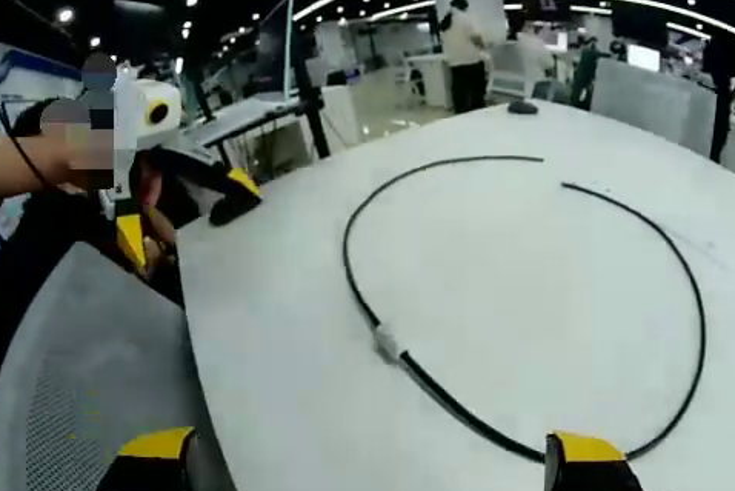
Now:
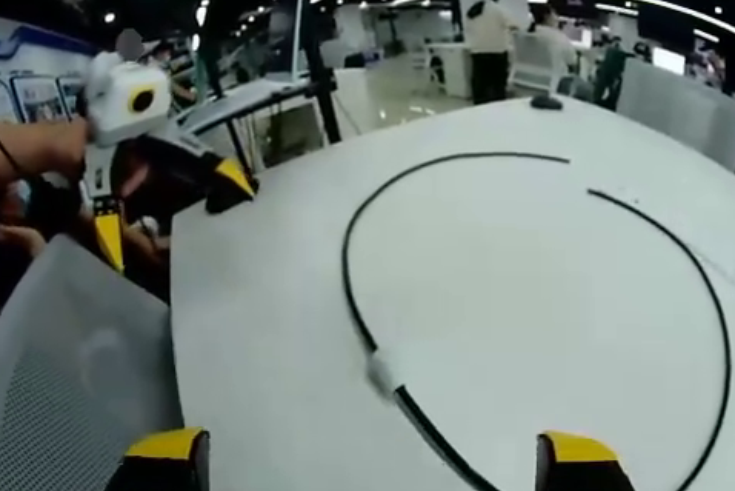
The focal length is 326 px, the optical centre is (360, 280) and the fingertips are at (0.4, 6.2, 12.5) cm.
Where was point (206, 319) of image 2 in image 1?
[222, 317]
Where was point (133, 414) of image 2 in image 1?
[155, 407]
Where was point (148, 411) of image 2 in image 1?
[169, 404]
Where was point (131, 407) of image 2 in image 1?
[153, 400]
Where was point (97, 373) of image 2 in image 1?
[119, 371]
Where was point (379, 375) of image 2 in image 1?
[384, 346]
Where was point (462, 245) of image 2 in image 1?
[452, 238]
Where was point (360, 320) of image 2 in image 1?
[365, 305]
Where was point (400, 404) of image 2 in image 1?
[405, 367]
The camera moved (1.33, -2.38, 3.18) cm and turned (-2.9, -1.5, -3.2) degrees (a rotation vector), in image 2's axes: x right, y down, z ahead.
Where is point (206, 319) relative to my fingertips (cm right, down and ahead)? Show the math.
Same point in image 1: (222, 317)
Lens distortion: small
With the camera's turn undone = (222, 317) rotated by (2.9, 1.5, 3.2) degrees = (231, 293)
Shift in y = 293 - 319 = -26 px
Pixels from centre = 293 - 280 = 13 px
Depth = (focal length * move down - pixels from centre * move ahead) / shift = (326 * (-2.38) - 13 * 3.18) / (-26) = (-775.88 - 41.34) / (-26) = -817.22 / (-26) = 31.4 cm
Right of the camera ~ -16.2 cm
Down from the camera ~ 4.1 cm
Offset = (right, down, depth) - fingertips = (-16.2, 4.1, 31.4) - (0.4, 6.2, 12.5) = (-16.6, -2.1, 18.9) cm
Would closing now pinch that exact spot? no
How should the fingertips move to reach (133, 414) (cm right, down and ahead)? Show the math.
Same point in image 1: (155, 407)
Lens distortion: too large to triangulate
Depth by eye ~ 21.4 cm
Right of the camera ~ -19.8 cm
Down from the camera ~ 11.7 cm
Offset = (right, down, depth) - fingertips = (-19.8, 11.7, 21.4) - (0.4, 6.2, 12.5) = (-20.2, 5.5, 8.9) cm
Would closing now pinch that exact spot? no
